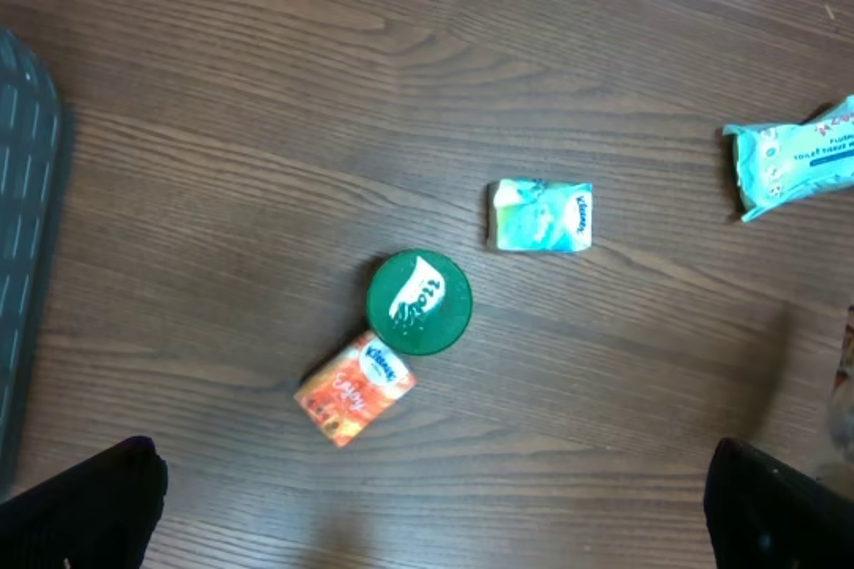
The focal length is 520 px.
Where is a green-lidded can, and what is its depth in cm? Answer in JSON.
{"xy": [419, 302], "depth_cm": 30.7}
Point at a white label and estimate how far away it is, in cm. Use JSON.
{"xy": [381, 364], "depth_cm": 36.7}
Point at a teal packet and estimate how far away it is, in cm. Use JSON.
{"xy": [799, 160], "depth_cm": 39.0}
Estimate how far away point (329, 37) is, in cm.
38.3
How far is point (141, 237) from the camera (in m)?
0.372
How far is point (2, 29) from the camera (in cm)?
27.4
